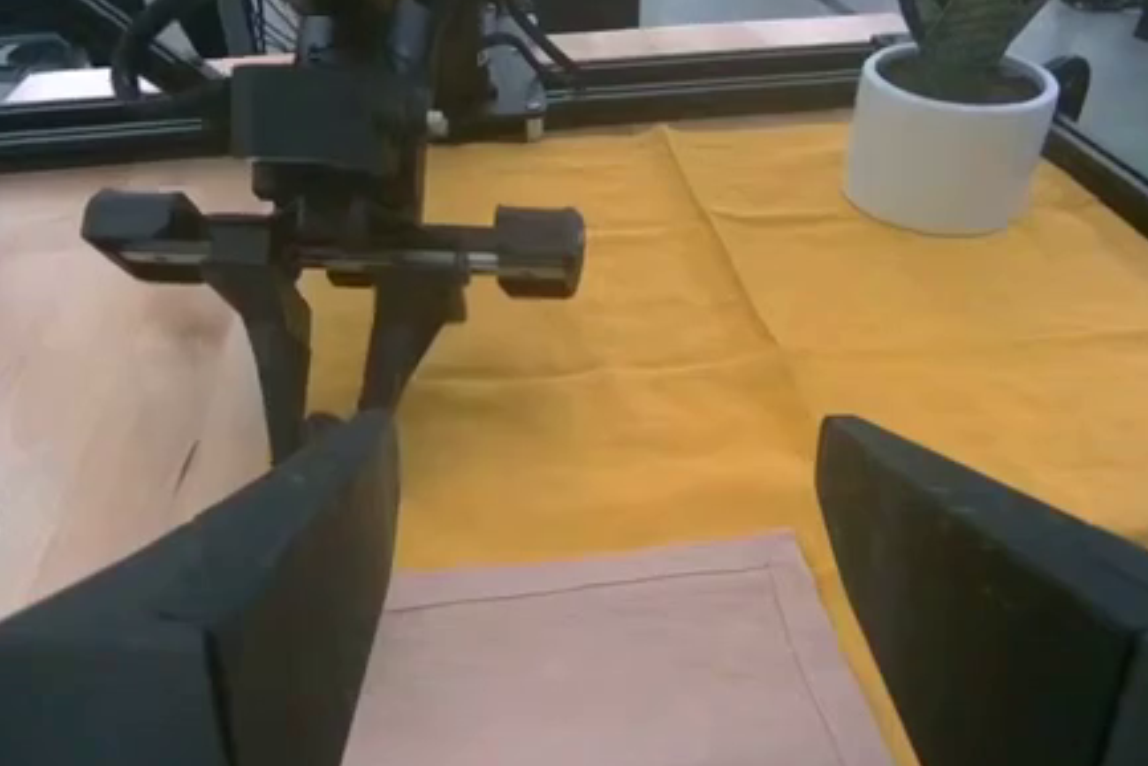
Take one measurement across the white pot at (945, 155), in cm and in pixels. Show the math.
Physical span ≈ 9.3 cm
Edges: (851, 128), (1037, 156)
Span in the image = √((1037 - 851)² + (156 - 128)²) = 188 px
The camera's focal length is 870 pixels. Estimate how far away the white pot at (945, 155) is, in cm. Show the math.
Distance from the camera = focal length × physical span / span in the image = 870 × 9.3 / 188 = 43.0 cm
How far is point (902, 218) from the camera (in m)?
0.465
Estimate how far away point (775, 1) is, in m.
3.135
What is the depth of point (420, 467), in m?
0.336
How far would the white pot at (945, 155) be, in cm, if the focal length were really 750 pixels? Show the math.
Distance from the camera = focal length × physical span / span in the image = 750 × 9.3 / 188 = 37.1 cm
